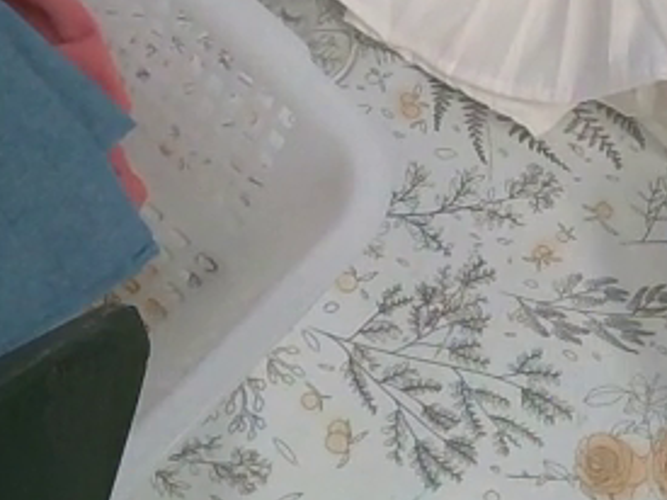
the surface at (367, 61) range from camera: 458 millimeters
the surface at (583, 3) z distance from camera: 444 millimeters
the surface at (534, 438) camera range: 408 millimeters
